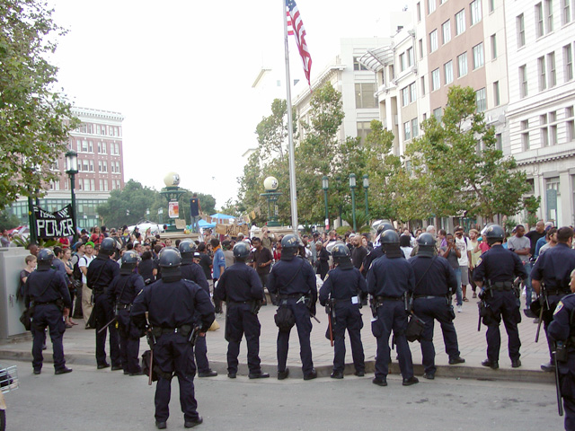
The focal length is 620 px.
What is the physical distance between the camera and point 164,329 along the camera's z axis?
6.75m

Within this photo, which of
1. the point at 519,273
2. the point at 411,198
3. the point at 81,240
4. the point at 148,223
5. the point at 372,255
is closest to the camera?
the point at 519,273

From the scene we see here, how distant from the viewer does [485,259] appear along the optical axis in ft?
27.5

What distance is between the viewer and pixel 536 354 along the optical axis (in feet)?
29.4

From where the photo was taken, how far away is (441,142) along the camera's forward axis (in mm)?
32656

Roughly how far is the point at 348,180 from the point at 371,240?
64.6 feet

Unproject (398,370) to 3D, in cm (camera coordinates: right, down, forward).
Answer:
(159, 222, 897)

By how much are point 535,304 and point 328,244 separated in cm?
1041

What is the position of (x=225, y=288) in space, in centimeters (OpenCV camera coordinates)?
(-89, 105, 900)

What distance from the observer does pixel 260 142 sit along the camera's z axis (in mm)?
46156

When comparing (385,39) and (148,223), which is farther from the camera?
(385,39)

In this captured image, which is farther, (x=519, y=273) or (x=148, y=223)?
(x=148, y=223)

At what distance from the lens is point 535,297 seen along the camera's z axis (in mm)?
8180

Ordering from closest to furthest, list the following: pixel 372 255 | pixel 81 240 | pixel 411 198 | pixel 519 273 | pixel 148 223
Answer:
pixel 519 273
pixel 372 255
pixel 81 240
pixel 411 198
pixel 148 223

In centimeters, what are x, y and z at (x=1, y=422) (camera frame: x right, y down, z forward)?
(-280, 202, 611)

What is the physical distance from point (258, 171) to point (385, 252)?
3796 centimetres

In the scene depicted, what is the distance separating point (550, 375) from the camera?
7828 mm

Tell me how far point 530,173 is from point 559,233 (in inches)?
1158

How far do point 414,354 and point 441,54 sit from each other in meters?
40.3

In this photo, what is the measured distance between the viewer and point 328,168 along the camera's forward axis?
3897 centimetres

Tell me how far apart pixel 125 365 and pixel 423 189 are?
29.2 metres

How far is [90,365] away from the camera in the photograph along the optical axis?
10961mm

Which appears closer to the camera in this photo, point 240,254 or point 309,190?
point 240,254
